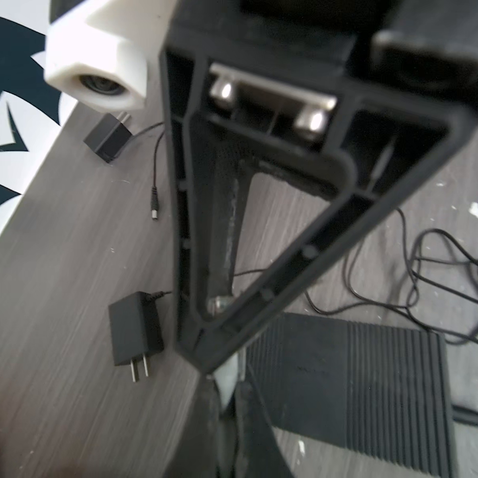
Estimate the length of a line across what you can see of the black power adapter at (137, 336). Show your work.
Physical size ≈ 4.3 cm
Opposite edges: (110, 336), (161, 336)
Apparent size = 161 - 110 = 51 px
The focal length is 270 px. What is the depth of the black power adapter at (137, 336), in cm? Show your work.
Distance = focal length × physical size / apparent size = 270 × 4.3 / 51 = 22.8 cm
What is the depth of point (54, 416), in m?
0.256
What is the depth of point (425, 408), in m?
0.145
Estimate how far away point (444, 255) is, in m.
0.188
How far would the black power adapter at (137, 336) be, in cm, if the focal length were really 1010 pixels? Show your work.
Distance = focal length × physical size / apparent size = 1010 × 4.3 / 51 = 85.2 cm
